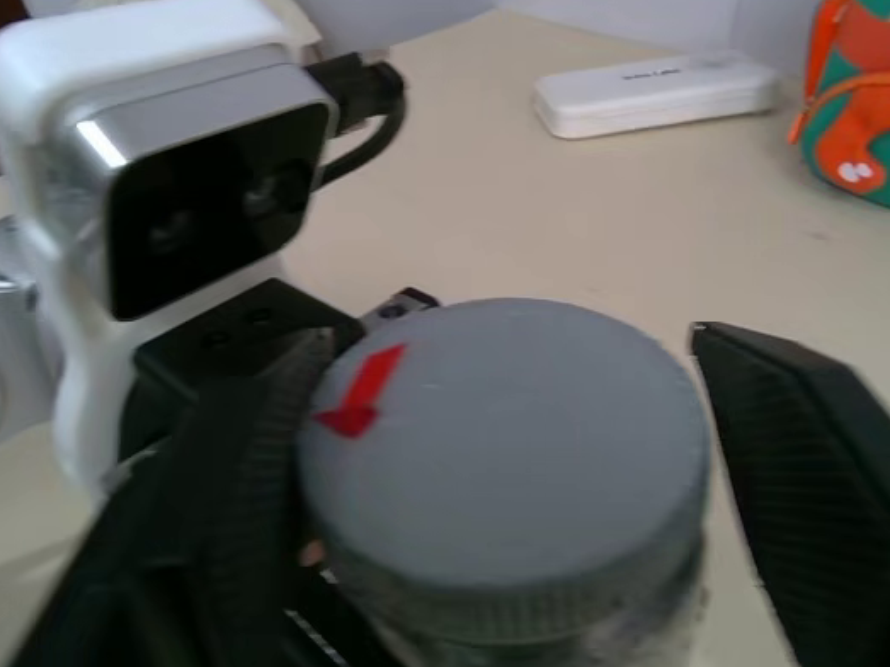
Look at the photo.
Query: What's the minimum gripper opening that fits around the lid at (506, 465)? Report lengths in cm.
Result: 4.7 cm
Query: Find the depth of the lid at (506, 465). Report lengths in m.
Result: 0.077 m
